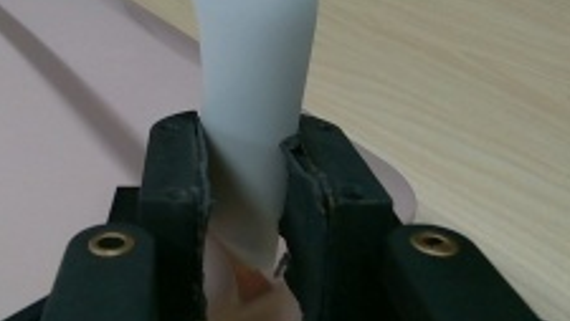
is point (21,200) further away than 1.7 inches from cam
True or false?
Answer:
true
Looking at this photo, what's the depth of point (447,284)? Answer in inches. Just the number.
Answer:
2.7
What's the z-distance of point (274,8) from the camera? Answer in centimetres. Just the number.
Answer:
7.7
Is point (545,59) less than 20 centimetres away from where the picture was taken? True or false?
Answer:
false
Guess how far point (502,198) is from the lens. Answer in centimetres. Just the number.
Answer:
34.0
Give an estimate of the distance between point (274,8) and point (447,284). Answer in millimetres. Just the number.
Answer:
42
